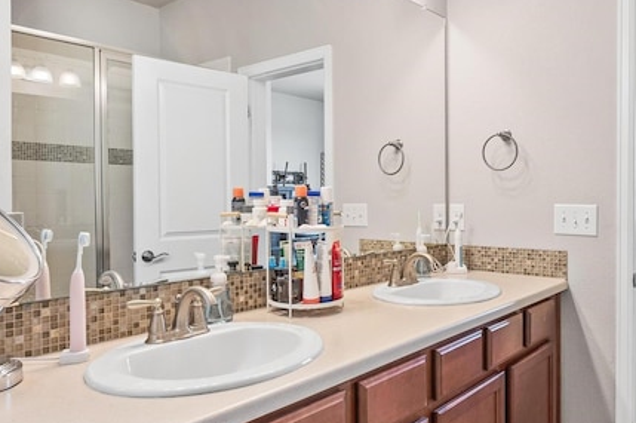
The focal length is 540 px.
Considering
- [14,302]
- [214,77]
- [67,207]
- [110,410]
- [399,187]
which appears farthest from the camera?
[399,187]

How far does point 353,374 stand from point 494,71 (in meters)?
1.51

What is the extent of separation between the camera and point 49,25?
49.8 inches

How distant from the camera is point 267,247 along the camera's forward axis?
1.55 m

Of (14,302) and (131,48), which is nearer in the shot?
(14,302)

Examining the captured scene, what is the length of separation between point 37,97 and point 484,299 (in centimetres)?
129

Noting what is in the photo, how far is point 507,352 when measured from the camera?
5.25 ft

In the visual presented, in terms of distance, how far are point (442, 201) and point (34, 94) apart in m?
1.56

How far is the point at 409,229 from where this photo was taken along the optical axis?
220 cm

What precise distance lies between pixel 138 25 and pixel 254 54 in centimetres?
38

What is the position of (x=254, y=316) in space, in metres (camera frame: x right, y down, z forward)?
(-0.17, 0.28, 1.49)

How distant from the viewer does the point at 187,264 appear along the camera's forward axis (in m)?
1.49

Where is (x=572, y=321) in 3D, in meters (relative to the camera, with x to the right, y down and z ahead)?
(0.96, 0.41, 1.92)

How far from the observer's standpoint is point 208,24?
62.1 inches

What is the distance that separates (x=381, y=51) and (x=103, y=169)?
1.24 meters

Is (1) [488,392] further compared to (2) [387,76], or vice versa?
(2) [387,76]

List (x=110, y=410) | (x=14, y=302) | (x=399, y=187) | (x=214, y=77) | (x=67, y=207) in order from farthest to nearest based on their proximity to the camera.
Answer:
(x=399, y=187) → (x=214, y=77) → (x=67, y=207) → (x=14, y=302) → (x=110, y=410)

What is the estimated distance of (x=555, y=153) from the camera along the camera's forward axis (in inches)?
76.3

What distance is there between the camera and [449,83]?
2.26 m

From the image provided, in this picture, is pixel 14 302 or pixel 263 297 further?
pixel 263 297

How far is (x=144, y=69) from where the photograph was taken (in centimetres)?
144

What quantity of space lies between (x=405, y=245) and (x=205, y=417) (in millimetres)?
1448

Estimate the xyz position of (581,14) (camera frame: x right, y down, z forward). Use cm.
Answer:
(97, -72, 186)
